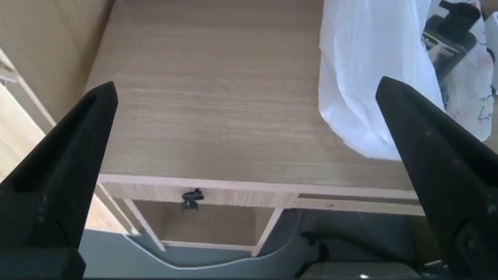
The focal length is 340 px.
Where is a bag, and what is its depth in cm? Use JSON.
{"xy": [402, 27], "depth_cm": 34.3}
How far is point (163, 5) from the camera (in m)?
0.569
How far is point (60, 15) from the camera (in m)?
0.442
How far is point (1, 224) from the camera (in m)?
0.073
